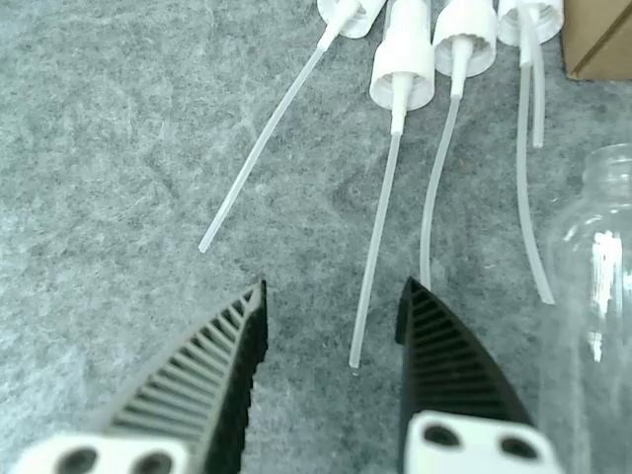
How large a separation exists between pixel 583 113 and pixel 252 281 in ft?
0.471

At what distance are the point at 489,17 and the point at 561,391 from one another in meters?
0.137

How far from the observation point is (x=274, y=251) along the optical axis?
0.170 m

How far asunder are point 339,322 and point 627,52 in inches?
5.51

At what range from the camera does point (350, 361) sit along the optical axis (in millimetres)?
158

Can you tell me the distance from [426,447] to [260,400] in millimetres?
92

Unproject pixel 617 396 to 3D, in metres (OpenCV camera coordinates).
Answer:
(0.100, 0.050, 0.146)

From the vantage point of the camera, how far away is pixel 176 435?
0.273 feet

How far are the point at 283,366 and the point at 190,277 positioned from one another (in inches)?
1.93

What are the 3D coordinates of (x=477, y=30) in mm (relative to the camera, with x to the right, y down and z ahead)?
(60, -79, 166)

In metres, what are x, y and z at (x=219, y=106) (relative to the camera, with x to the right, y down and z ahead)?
(-0.040, -0.057, 0.186)

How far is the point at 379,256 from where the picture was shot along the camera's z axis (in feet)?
0.546

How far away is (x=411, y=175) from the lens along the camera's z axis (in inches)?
6.81

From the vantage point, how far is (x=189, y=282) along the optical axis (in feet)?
0.557

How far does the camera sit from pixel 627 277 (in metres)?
0.151

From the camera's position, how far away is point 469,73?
0.178 m

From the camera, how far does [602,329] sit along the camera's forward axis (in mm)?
150

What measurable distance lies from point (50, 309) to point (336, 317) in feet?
0.360
